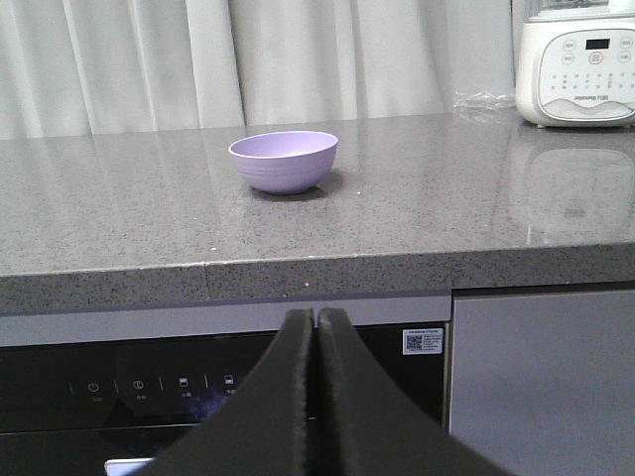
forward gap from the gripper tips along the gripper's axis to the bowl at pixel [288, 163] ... 43 centimeters
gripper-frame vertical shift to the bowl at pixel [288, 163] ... down by 6 centimeters
